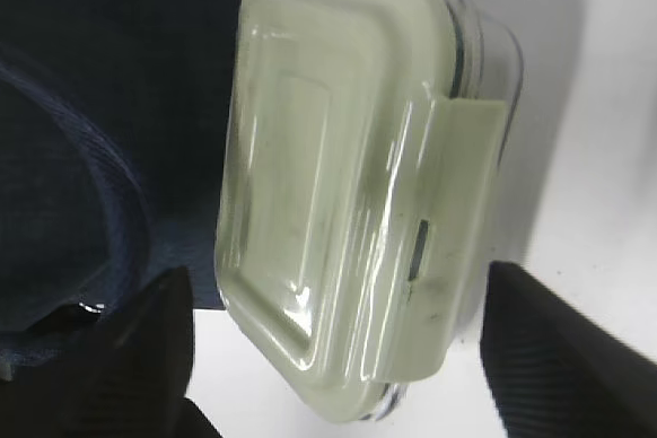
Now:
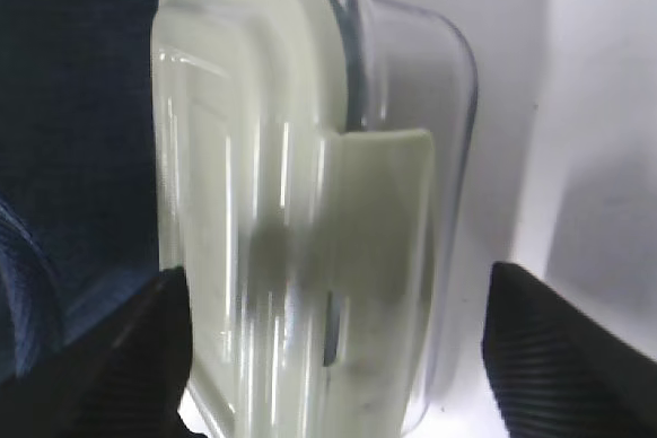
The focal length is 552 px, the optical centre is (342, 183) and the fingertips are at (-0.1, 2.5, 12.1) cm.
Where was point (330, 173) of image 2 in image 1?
[437, 128]
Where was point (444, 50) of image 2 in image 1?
[499, 48]
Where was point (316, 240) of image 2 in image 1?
[420, 180]
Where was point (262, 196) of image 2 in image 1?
[371, 146]
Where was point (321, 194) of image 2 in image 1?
[428, 144]
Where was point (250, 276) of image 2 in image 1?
[347, 211]
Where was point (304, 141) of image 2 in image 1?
[417, 103]
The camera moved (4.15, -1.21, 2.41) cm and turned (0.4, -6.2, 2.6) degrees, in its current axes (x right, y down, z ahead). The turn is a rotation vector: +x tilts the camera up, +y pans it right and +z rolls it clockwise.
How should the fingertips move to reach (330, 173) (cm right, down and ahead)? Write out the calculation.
Same point in image 1: (437, 128)
Lens distortion: small
Corrected for the turn = (437, 128) rotated by (-0.4, 6.2, -2.6) degrees = (497, 125)
Parallax in x = 497 - 330 = 167 px
Pixels from centre = 497 - 342 = 155 px
Depth = (focal length * move right - pixels from centre * move ahead) / parallax = (552 * 4.15 - 155 * 2.41) / 167 = (2290.8 - 373.55) / 167 = 1917.25 / 167 = 11.5 cm
Right of the camera = (x - centre x) * depth / focal length = (330 - 342) * 11.5 / 552 = -0.2 cm
Down from the camera = (y - centre y) * depth / focal length = (173 - 183) * 11.5 / 552 = -0.2 cm
From the fingertips = (right, down, depth) - fingertips = (-0.2, -0.2, 11.5) - (-0.1, 2.5, 12.1) = (-0.1, -2.7, -0.6) cm
Is that point where the fingertips would close? no
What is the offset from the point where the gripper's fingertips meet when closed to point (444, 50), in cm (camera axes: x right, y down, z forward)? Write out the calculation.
Same point in image 1: (499, 48)
Lens distortion: small
Corrected for the turn = (499, 48) rotated by (-0.4, 6.2, -2.6) degrees = (559, 39)
Parallax in x = 559 - 444 = 115 px
Pixels from centre = 559 - 342 = 217 px
Depth = (focal length * move right - pixels from centre * move ahead) / parallax = (552 * 4.15 - 217 * 2.41) / 115 = (2290.8 - 522.97) / 115 = 1767.83 / 115 = 15.4 cm
Right of the camera = (x - centre x) * depth / focal length = (444 - 342) * 15.4 / 552 = 2.8 cm
Down from the camera = (y - centre y) * depth / focal length = (50 - 183) * 15.4 / 552 = -3.7 cm
From the fingertips = (right, down, depth) - fingertips = (2.8, -3.7, 15.4) - (-0.1, 2.5, 12.1) = (2.9, -6.2, 3.3) cm
Is that point where the fingertips would close? no
